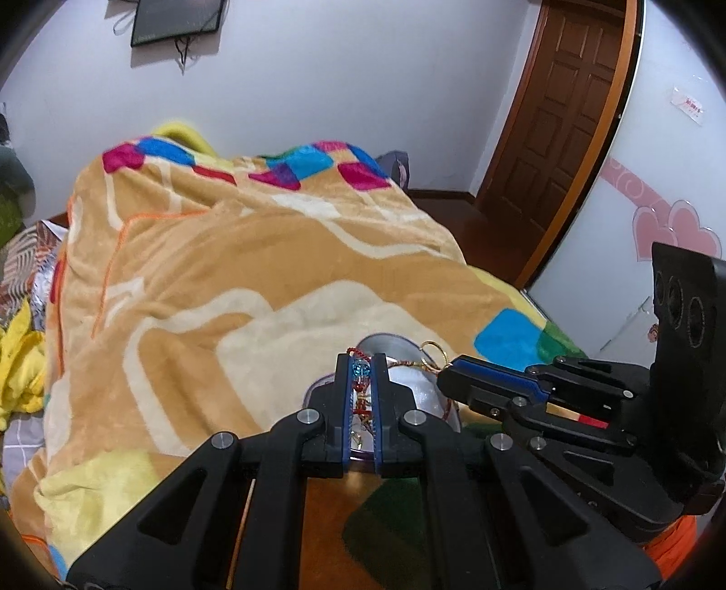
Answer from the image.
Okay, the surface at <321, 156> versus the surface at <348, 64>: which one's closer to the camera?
surface at <321, 156>
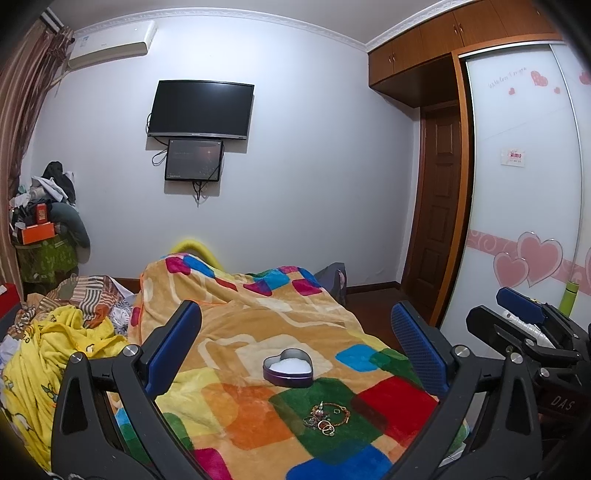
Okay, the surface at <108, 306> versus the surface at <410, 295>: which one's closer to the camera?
surface at <108, 306>
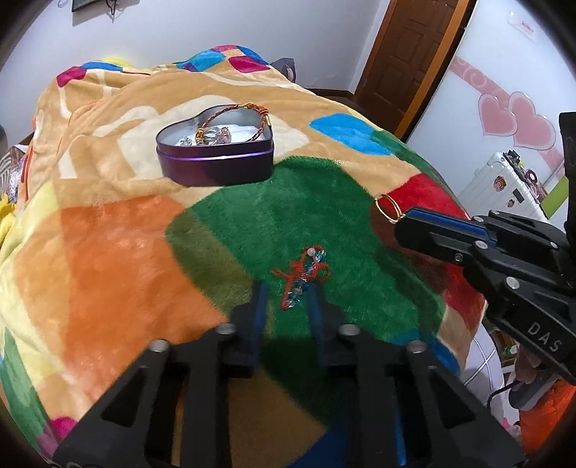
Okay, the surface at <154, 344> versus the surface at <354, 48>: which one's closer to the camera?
surface at <154, 344>
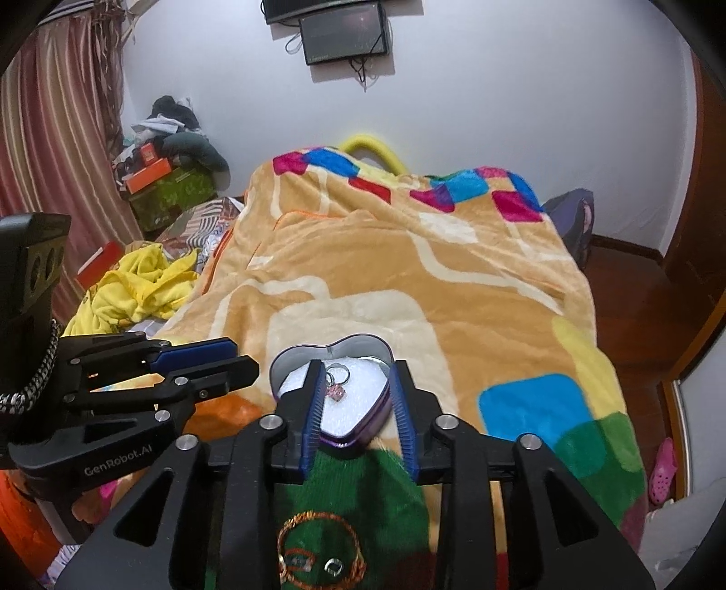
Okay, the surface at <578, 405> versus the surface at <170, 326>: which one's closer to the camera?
surface at <578, 405>
